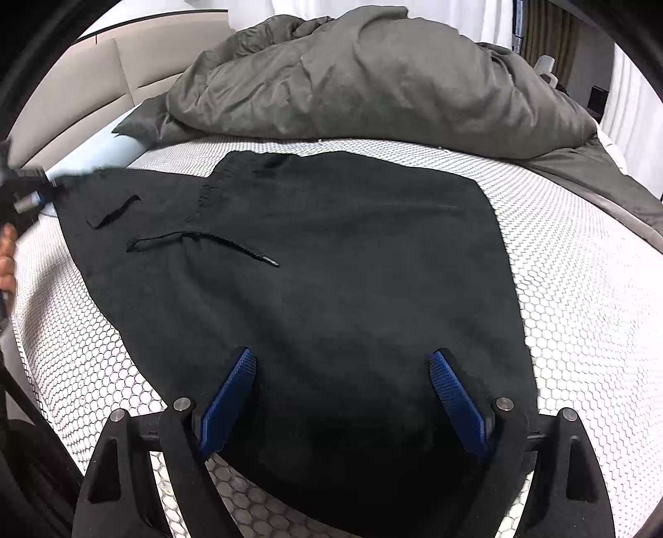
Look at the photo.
(1) Is the camera more than 18 centimeters away from the rumpled grey duvet at <373, 74>? Reply YES or NO.
Solution: YES
(2) Say the depth of the spot at pixel <388, 425>. Measure in cm.
Solution: Depth: 10.3 centimeters.
(3) camera to the spot at pixel <405, 172> distance pls
Measure in cm.
Solution: Estimated at 23.1 centimeters.
(4) I'd like to know which is nearer the camera: the spot at pixel <295, 446> or the spot at pixel <477, 164>.
Solution: The spot at pixel <295, 446> is closest.
(5) Distance of the spot at pixel <478, 144> from the lens? Measure in cm.
Solution: Roughly 34.0 centimeters.
(6) Is the spot at pixel <296, 227> farther from the camera than the spot at pixel <353, 479>, or is it the other way around?
Solution: My answer is the spot at pixel <296, 227>.
